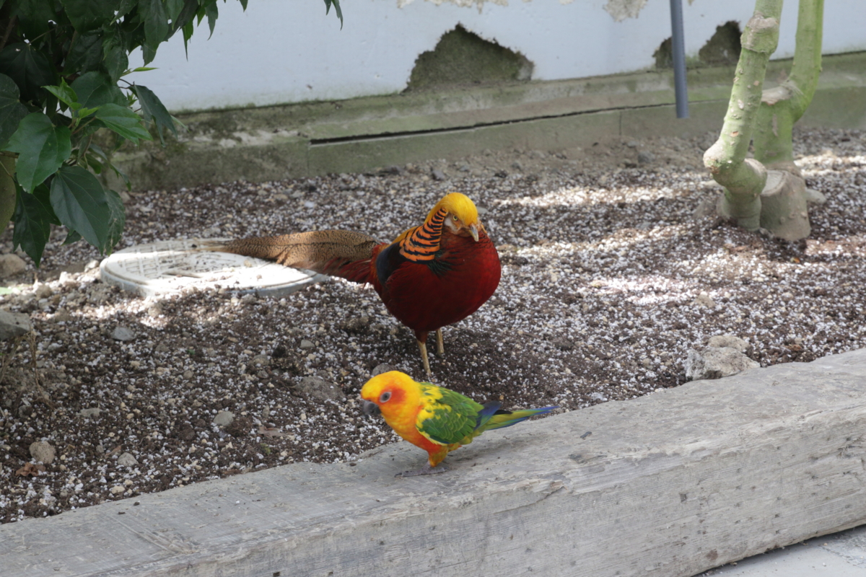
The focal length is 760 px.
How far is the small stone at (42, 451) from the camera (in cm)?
220.1
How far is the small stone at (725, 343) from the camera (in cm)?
296.1
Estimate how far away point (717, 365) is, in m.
2.729
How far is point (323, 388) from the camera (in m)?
2.654
